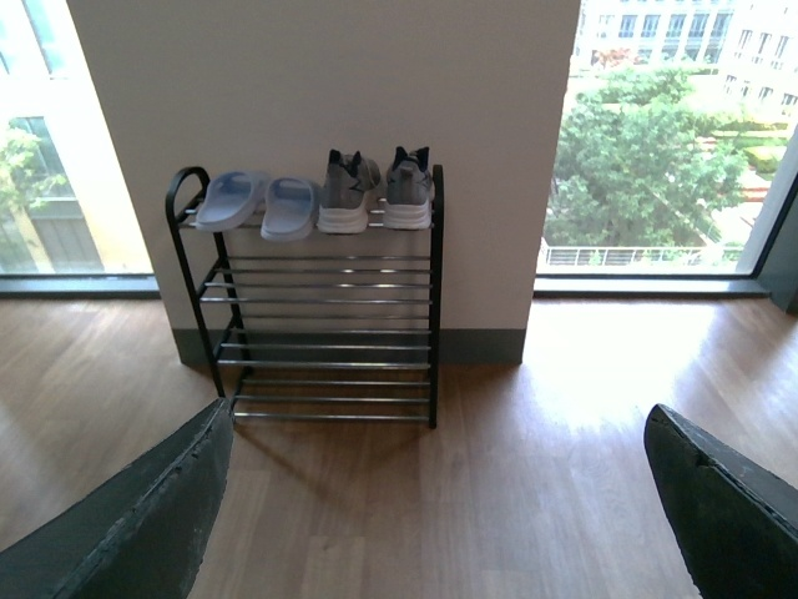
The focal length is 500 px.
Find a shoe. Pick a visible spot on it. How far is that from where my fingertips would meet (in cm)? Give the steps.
Where the fingertips would meet: at (438, 417), depth ≈ 10.0 cm
Shoe: at (408, 206), depth ≈ 85.7 cm
Forward = object depth - fingertip depth = 85.7 - 10.0 = 75.7 cm
Right of the fingertips ≈ 0.7 cm
Down from the fingertips ≈ -19.3 cm
Straight-line distance = √(forward² + right² + down²) = √(75.7² + 0.7² + (-19.3)²) = 78.1 cm
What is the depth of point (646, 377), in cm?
125.8
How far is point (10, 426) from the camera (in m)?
1.136
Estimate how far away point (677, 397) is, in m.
1.202
